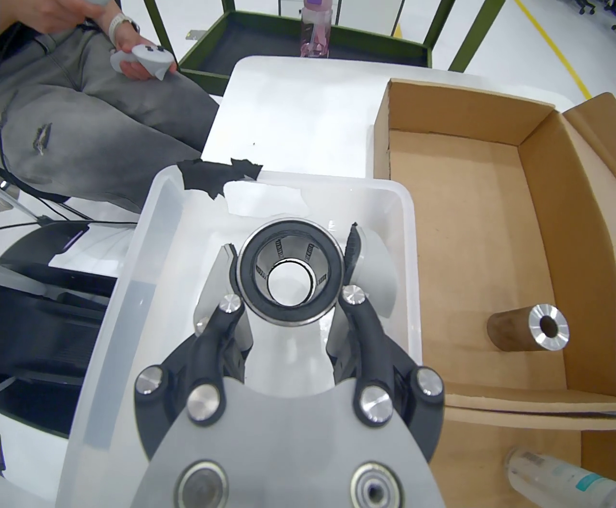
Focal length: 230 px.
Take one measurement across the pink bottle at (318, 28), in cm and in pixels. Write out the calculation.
Physical size ≈ 7.3 cm
Edge pixels: (301, 27), (330, 29)
Size in pixels = √((330 - 301)² + (29 - 27)²) = 29 px
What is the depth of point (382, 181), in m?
0.170
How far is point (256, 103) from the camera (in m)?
0.345
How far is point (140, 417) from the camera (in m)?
0.061
